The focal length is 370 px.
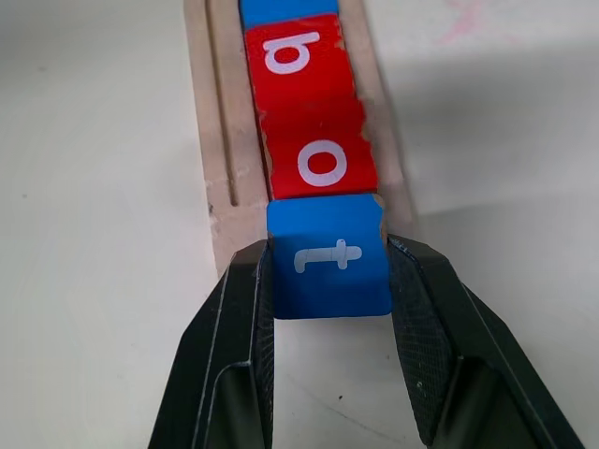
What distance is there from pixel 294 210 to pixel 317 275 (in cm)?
1.8

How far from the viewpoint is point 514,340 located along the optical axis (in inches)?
2.42

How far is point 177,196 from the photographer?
0.415 ft

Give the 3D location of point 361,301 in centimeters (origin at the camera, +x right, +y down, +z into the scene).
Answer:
(1.7, 1.9, 9.2)

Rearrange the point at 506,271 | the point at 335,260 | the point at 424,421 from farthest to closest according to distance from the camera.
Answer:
the point at 506,271, the point at 335,260, the point at 424,421

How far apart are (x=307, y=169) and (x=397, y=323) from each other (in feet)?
0.169

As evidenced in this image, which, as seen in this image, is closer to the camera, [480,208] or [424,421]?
[424,421]

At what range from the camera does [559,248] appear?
0.387 ft

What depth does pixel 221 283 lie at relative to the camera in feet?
0.244

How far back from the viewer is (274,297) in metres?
0.094

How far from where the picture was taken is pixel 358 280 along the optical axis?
0.093 m

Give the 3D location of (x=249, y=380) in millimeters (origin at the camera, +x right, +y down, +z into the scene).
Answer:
(-7, 26, 60)

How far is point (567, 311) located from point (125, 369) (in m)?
0.141

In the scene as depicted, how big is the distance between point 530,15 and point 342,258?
4.80 inches

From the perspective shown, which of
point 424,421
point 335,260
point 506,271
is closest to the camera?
point 424,421

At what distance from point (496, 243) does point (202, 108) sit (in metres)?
0.109

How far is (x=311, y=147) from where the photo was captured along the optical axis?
0.115 meters

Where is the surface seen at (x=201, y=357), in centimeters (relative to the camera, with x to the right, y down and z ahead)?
(-1.5, 2.2, 6.1)

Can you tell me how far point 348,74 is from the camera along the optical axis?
12.1 cm

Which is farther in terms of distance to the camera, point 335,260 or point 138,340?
point 138,340

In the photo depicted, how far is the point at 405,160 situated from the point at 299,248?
0.177 feet

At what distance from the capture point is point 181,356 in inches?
2.43

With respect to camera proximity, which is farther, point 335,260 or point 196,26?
point 196,26
